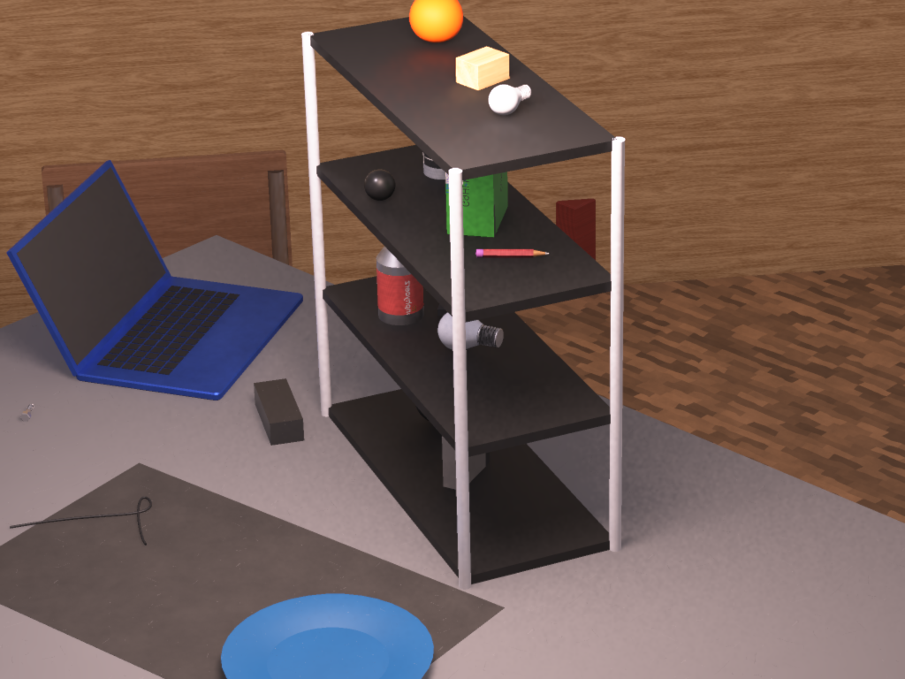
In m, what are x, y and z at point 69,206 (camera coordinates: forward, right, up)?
(3.840, -0.556, 0.193)

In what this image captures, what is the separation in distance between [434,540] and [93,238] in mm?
838

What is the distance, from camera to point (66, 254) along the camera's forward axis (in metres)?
3.803

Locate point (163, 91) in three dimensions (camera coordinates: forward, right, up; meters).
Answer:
(5.661, -0.617, 0.530)

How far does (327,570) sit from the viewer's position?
10.816 feet

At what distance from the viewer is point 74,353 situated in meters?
3.756

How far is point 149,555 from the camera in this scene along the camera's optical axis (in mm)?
3337

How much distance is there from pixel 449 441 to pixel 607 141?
0.421 metres

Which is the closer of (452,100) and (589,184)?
(452,100)

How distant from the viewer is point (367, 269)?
5.910m

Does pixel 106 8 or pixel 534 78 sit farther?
pixel 106 8

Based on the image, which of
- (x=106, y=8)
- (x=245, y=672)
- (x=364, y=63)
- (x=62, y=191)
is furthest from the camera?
(x=106, y=8)

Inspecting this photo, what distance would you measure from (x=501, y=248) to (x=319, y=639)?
0.524 m

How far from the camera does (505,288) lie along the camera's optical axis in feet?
10.305

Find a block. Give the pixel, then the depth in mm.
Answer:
(278,412), 3591 mm

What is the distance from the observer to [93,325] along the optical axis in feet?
12.509

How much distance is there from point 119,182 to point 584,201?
207.1cm

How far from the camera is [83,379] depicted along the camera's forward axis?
3750mm
